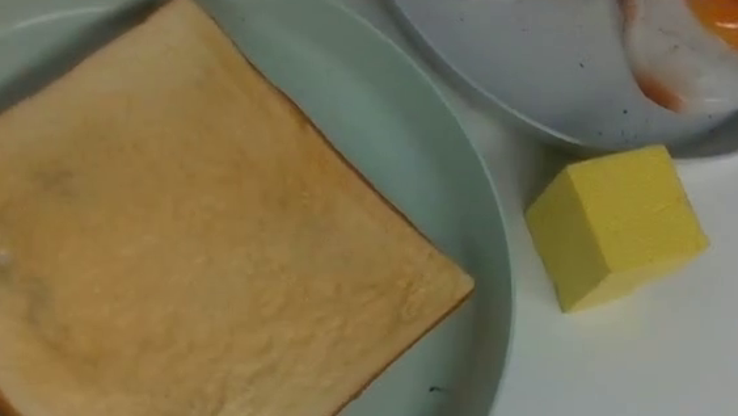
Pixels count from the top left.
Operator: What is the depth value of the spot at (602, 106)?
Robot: Its depth is about 38.7 cm.
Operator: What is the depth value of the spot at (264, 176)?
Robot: Its depth is about 33.0 cm.
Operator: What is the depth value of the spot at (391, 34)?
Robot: Its depth is about 37.8 cm.
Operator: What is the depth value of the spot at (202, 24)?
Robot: Its depth is about 34.4 cm.
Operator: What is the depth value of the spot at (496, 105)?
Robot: Its depth is about 36.0 cm.
